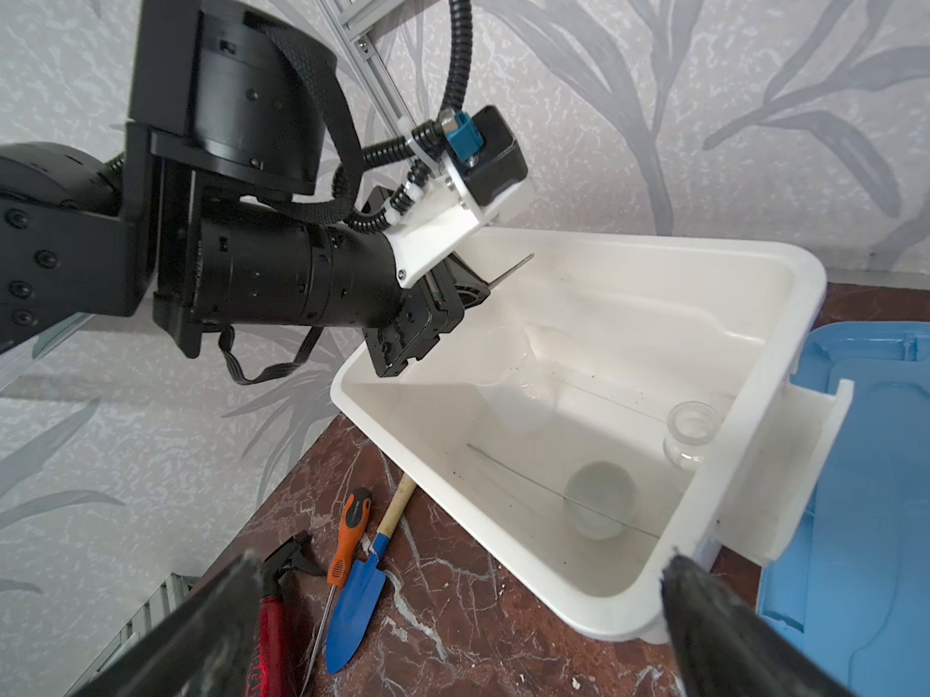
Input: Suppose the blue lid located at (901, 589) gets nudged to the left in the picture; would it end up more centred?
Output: yes
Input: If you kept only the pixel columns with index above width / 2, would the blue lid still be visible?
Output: yes
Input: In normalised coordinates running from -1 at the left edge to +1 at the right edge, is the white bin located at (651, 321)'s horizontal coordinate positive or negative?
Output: positive
